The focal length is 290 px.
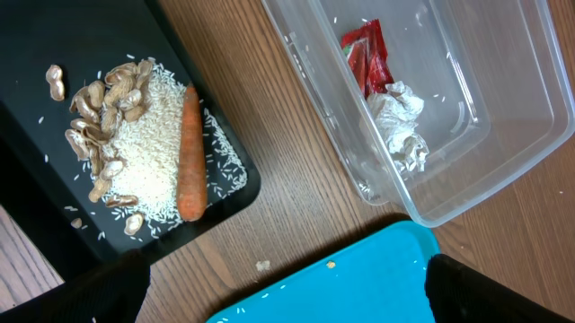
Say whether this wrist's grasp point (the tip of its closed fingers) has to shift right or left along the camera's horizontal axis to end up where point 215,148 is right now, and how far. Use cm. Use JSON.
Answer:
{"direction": "left", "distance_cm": 7.4}

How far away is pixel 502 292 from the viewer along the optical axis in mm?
67

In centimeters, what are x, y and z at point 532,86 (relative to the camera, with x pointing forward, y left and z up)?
(27.4, -23.0, 7.2)

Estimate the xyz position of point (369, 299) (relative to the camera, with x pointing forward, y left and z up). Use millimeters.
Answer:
(356, -98, -168)

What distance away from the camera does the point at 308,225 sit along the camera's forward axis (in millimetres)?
328

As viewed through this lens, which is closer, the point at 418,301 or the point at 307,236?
the point at 307,236

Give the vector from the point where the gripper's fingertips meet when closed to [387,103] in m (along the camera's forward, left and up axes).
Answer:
(0.165, -0.089, 0.086)

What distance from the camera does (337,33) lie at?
0.30 metres

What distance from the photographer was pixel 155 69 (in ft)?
0.88

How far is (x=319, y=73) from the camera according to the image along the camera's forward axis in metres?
0.30

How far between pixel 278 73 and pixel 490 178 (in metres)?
0.22

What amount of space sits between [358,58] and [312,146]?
3.99 inches

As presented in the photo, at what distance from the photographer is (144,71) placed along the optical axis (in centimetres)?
26.4

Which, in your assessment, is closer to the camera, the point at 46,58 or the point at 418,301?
the point at 46,58

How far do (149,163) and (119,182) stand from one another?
33 mm

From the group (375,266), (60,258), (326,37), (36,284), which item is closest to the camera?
(326,37)

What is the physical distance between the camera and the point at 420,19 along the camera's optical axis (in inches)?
12.73

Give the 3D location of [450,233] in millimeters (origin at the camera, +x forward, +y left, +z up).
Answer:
(374, -208, -92)

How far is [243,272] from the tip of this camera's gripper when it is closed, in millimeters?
244

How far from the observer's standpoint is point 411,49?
0.33 meters

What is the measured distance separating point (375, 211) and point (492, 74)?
7.64 inches

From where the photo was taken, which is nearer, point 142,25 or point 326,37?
point 326,37

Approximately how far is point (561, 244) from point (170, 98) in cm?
55.8

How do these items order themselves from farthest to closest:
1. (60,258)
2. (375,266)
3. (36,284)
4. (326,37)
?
(375,266) → (36,284) → (60,258) → (326,37)

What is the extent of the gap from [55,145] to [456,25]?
42.4 centimetres

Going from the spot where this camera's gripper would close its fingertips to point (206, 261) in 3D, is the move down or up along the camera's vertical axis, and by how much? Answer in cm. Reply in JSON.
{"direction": "down", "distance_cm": 7.1}

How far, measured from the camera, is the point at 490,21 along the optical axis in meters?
0.28
